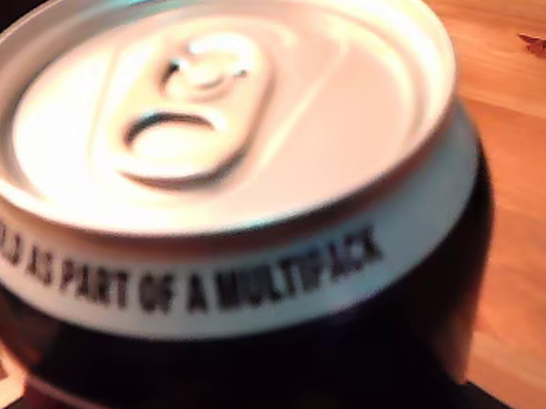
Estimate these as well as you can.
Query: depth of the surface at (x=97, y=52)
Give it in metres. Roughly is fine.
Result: 0.09 metres
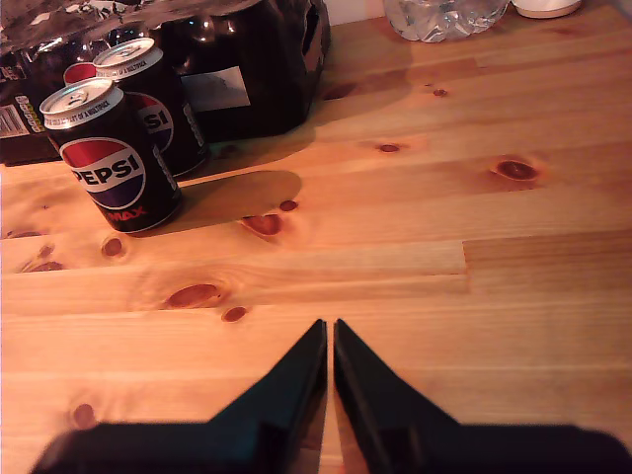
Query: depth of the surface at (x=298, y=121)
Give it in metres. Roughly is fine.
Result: 0.46 metres
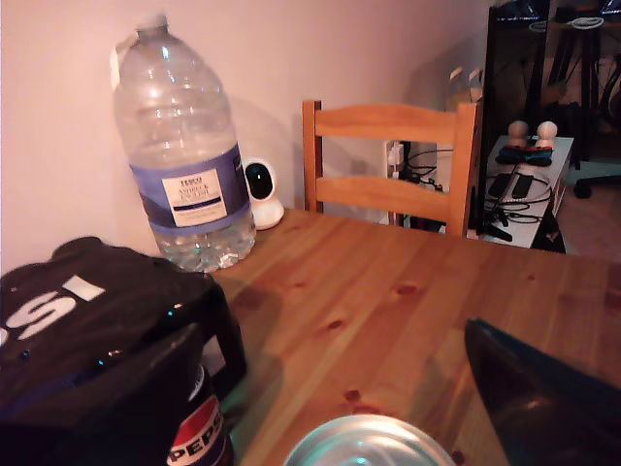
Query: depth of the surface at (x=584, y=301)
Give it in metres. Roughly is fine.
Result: 0.51 metres
